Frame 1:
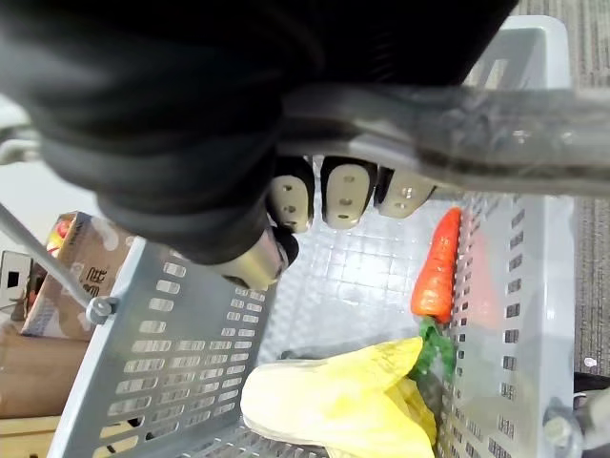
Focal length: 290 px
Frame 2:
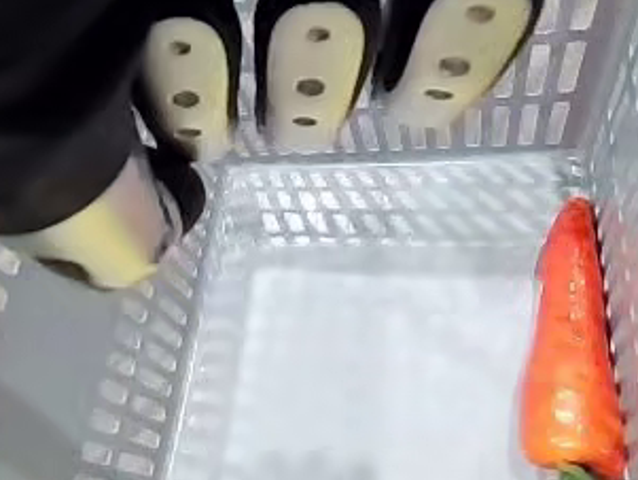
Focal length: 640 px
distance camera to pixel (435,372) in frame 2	329 millimeters.
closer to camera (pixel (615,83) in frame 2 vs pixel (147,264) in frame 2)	Pixel (147,264) in frame 2.
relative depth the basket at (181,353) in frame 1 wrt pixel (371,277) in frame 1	-99 millimeters.
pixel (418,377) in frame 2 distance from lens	330 millimeters.
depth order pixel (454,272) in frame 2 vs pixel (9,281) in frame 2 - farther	Pixel (454,272) in frame 2.
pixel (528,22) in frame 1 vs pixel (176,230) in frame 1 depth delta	99 millimeters.
